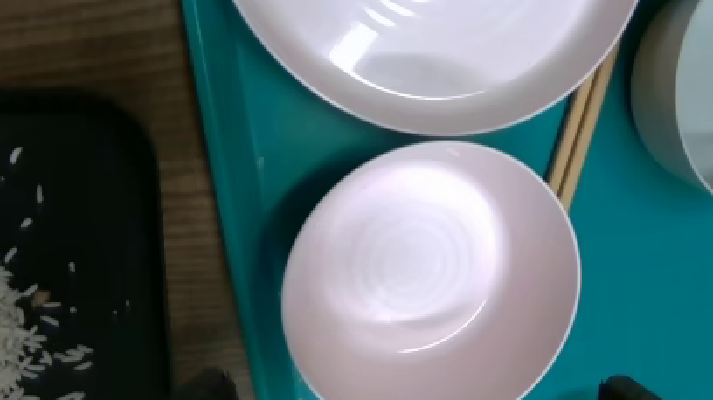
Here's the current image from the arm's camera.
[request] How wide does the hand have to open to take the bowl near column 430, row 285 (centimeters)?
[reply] Best guess: 11.9 cm.
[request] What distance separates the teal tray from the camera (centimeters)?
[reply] Looks like 31.4 cm.
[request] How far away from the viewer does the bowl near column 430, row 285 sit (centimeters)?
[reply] Depth: 25.9 cm.
